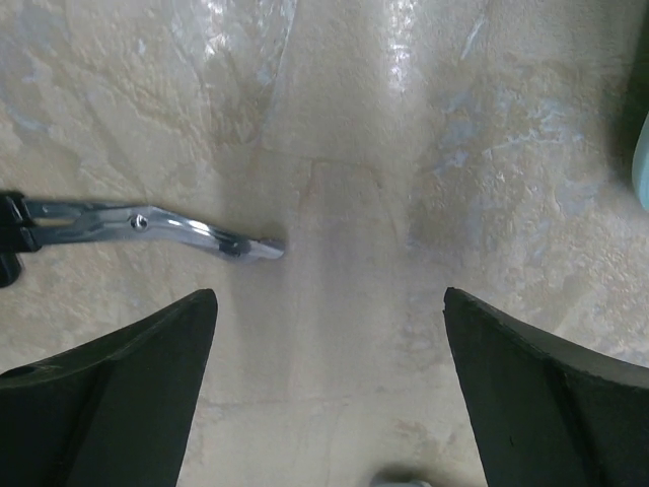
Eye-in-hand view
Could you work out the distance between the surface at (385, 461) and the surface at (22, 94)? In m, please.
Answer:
roughly 0.255 metres
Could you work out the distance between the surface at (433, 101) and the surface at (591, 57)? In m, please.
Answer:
roughly 0.050 metres
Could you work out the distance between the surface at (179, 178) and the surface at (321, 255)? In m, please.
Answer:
roughly 0.061 metres
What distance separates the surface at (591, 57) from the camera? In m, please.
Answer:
roughly 0.123 metres
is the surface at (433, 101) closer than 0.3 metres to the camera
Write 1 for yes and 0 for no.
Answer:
1
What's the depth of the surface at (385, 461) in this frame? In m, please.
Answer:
roughly 0.247 metres
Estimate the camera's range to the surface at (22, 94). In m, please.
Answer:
roughly 0.129 metres
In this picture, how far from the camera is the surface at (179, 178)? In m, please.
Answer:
roughly 0.145 metres
